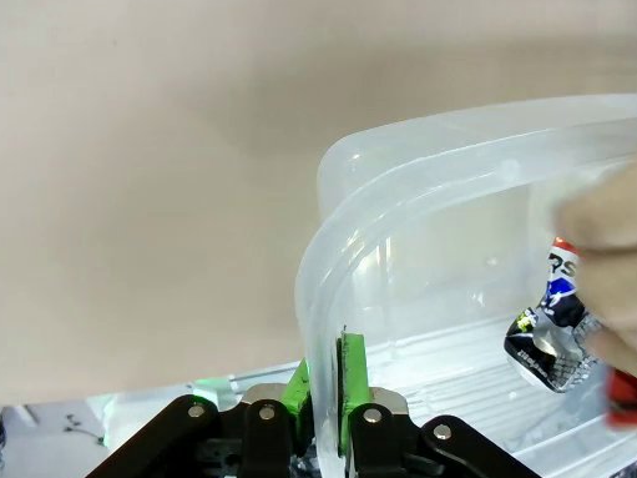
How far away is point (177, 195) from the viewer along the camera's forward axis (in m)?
0.360

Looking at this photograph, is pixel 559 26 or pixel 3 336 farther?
pixel 3 336

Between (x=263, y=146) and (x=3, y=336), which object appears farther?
(x=3, y=336)

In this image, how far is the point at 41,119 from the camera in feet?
1.027

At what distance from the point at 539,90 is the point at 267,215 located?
266mm

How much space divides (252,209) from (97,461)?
6.597 feet

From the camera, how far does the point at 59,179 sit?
1.108 ft

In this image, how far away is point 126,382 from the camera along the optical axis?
44.4cm

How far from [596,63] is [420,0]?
18.7 cm

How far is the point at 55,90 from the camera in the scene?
1.000ft

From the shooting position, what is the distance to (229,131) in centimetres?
34.3

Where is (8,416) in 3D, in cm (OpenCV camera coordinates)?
(-140.7, 79.5, 159.3)

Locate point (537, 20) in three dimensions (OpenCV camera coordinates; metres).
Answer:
(0.189, -0.189, 0.327)

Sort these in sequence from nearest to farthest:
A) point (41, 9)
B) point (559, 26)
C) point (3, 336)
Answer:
point (41, 9), point (559, 26), point (3, 336)

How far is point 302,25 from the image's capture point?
12.31 inches

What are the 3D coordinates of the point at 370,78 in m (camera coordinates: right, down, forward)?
(0.041, -0.126, 0.337)

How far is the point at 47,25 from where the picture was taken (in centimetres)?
28.0

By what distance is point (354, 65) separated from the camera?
0.332m

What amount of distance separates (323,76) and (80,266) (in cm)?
27.2

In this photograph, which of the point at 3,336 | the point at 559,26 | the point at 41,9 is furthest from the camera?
the point at 3,336

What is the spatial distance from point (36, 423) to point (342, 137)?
79.11 inches

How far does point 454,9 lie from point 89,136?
31.0cm

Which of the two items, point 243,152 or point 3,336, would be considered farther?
point 3,336
